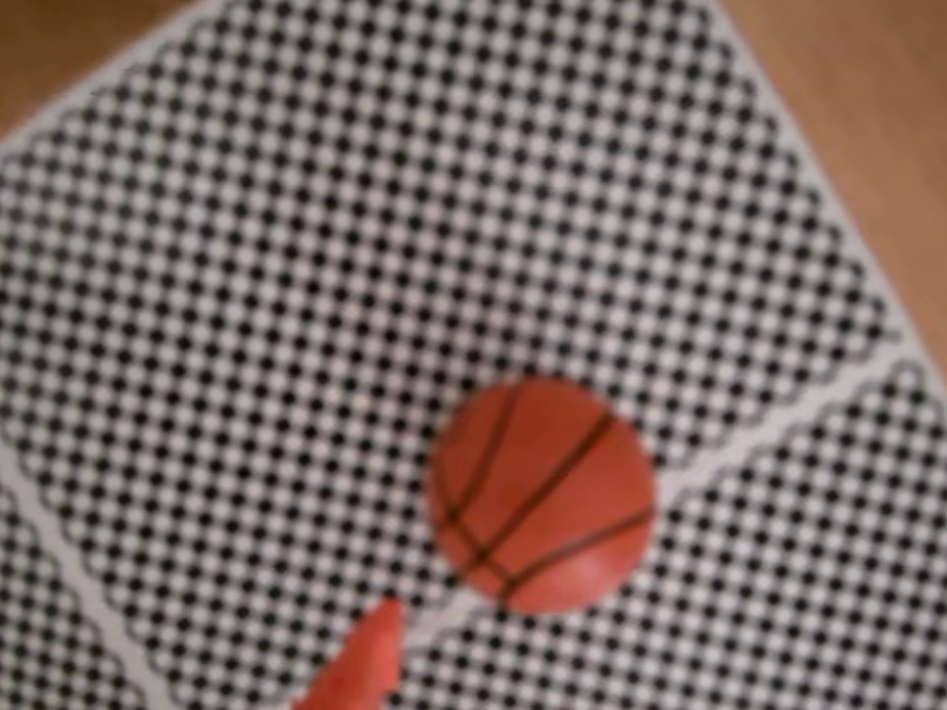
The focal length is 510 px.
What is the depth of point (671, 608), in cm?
18.7
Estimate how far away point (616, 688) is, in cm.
19.2
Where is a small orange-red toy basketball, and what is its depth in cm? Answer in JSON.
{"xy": [540, 479], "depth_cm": 12.3}
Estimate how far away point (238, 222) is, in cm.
17.9
